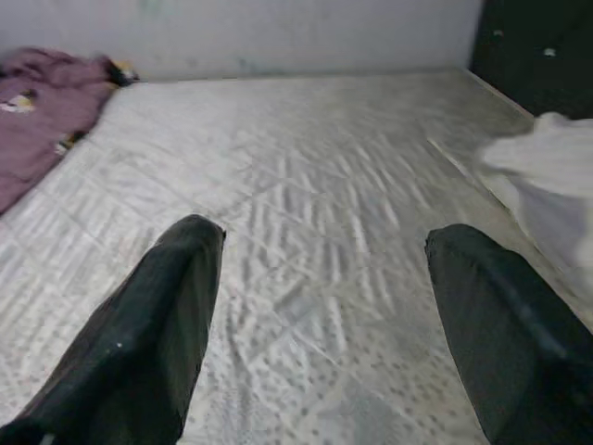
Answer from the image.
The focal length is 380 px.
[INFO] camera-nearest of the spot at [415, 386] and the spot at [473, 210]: the spot at [415, 386]
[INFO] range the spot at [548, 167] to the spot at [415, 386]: 420 mm
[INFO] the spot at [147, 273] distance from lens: 69 mm
